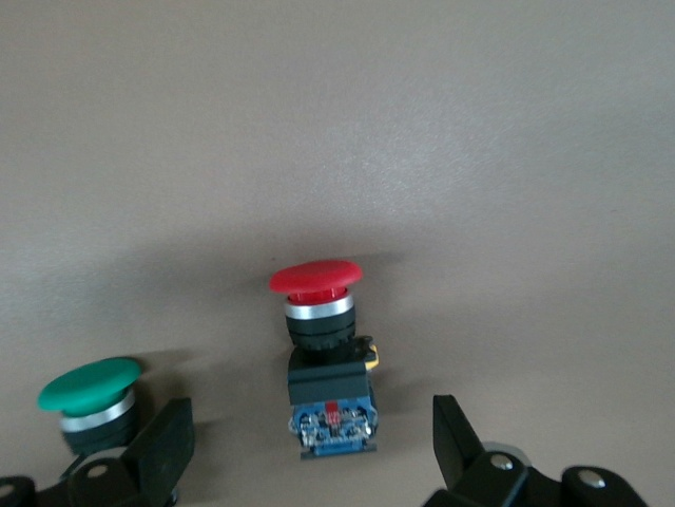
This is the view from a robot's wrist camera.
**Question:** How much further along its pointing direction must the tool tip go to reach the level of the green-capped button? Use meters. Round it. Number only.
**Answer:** 0.01

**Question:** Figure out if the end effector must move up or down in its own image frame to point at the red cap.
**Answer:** up

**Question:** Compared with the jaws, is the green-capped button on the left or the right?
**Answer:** left

